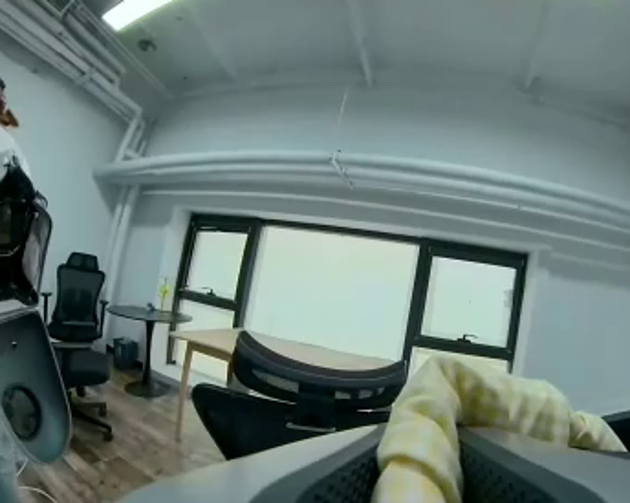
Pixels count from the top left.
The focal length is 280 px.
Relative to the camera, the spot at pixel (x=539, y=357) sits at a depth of 159 cm.
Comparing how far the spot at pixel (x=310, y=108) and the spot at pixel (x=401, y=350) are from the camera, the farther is the spot at pixel (x=310, y=108).
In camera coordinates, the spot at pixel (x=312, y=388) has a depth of 41 cm.
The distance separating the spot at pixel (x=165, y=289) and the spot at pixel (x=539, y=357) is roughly 383 cm.
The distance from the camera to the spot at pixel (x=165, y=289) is 320 cm.
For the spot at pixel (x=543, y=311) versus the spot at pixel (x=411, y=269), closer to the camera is the spot at pixel (x=543, y=311).
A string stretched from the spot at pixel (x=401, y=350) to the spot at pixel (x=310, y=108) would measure 252 cm.
